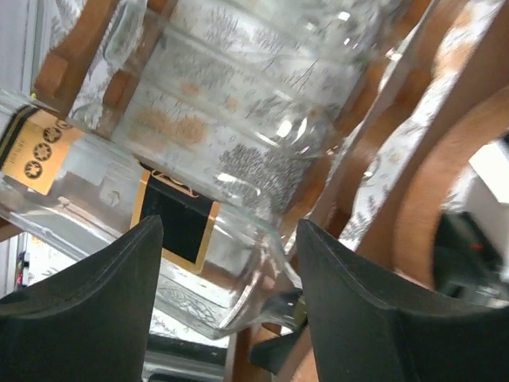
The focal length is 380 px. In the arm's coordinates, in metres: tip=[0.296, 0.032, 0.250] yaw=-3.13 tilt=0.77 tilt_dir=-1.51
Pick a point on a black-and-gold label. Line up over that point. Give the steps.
Black-and-gold label: at (186, 209)
Where the gripper would land: (245, 170)
Offset right in the picture ≈ -0.025 m
Offset up in the picture ≈ -0.004 m
Picture right, in the arm's axes = (cos(yaw), sin(yaw)) = (cos(-3.13), sin(-3.13)) = (-1.000, -0.012)
Picture up, in the arm's axes = (-sin(yaw), cos(yaw)) = (0.012, -1.000)
Move = offset right · picture right + offset up · picture up = -0.025 · (-1.000, -0.012) + (-0.004) · (0.012, -1.000) = (0.025, 0.004) m
New position = tip + move = (0.296, 0.032) + (0.025, 0.004) = (0.321, 0.036) m
Distance to move = √(0.025² + 0.004²) = 0.025 m
Lined up already (within 0.02 m)? 0.025 ≥ 0.02, so no
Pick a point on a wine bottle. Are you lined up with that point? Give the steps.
Wine bottle: at (50, 176)
Where the gripper would land: (245, 170)
Offset right in the picture ≈ -0.099 m
Offset up in the picture ≈ 0.012 m
Picture right, in the arm's axes = (cos(yaw), sin(yaw)) = (cos(-3.13), sin(-3.13)) = (-1.000, -0.012)
Picture up, in the arm's axes = (-sin(yaw), cos(yaw)) = (0.012, -1.000)
Move = offset right · picture right + offset up · picture up = -0.099 · (-1.000, -0.012) + 0.012 · (0.012, -1.000) = (0.099, -0.011) m
New position = tip + move = (0.296, 0.032) + (0.099, -0.011) = (0.395, 0.021) m
Distance to move = √(0.099² + (-0.011)²) = 0.100 m
Lined up (within 0.02 m)? 0.100 ≥ 0.02, so no
